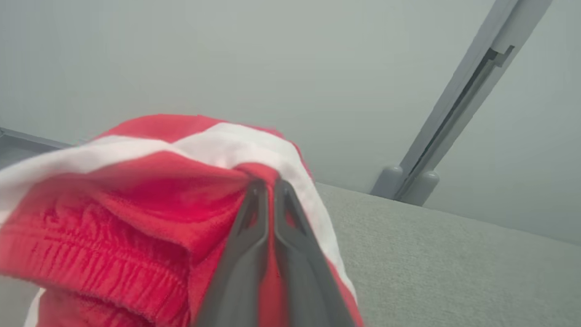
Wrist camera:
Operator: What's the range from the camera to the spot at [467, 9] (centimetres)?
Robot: Around 44.5cm
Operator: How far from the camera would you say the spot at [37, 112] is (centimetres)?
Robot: Around 61.9cm
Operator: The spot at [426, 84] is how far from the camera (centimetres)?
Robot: Around 51.7cm
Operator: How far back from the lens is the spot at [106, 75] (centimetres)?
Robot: Around 55.0cm
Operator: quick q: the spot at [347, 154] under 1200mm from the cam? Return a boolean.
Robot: True
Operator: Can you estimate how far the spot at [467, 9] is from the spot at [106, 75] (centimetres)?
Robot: Around 61.5cm
